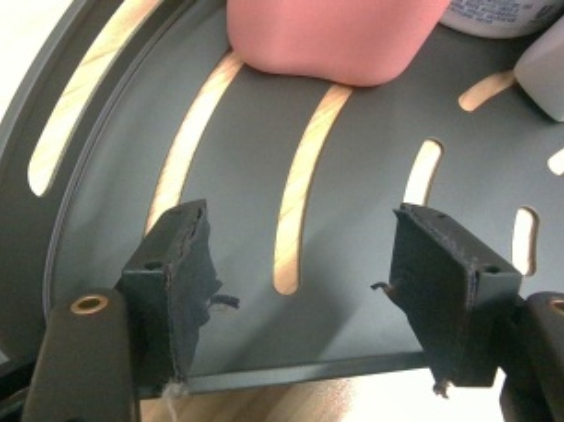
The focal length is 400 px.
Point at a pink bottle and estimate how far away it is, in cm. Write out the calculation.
Position in the image: (336, 35)
Endpoints: (231, 43), (423, 43)
Apparent size = 423 - 231 = 192 px
Real size: about 6.3 cm
Distance from the camera = focal length * real size / apparent size = 400 * 6.3 / 192 = 13.1 cm
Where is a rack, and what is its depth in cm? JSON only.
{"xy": [336, 139], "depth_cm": 14.3}
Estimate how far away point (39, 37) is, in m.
0.14
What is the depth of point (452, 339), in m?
0.07
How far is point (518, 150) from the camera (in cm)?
15.1
